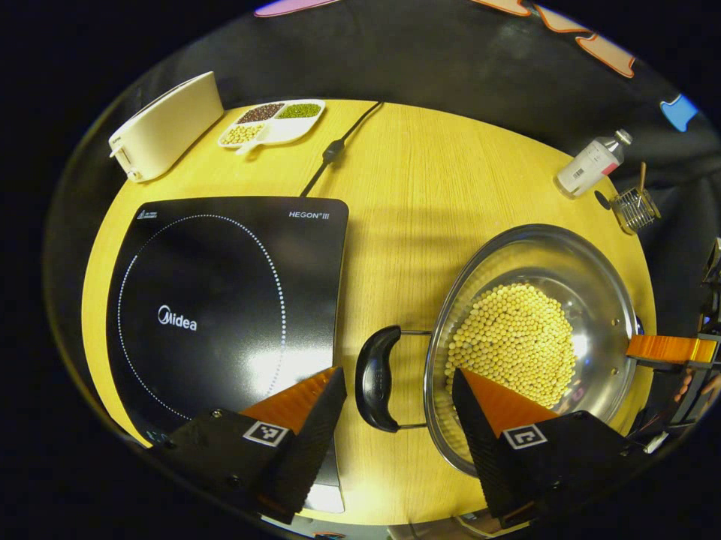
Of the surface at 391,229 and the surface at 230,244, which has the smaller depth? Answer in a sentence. Of the surface at 391,229 and the surface at 230,244, the camera is closer to the surface at 230,244.
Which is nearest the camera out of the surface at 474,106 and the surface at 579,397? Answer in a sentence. Comparing the surface at 474,106 with the surface at 579,397, the nearer to the camera is the surface at 579,397.
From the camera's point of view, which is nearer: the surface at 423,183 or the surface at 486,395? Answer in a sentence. When the surface at 423,183 and the surface at 486,395 are compared by distance to the camera, the closer is the surface at 486,395.
